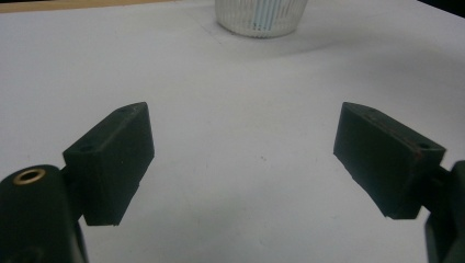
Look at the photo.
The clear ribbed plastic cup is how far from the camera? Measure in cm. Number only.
29.8

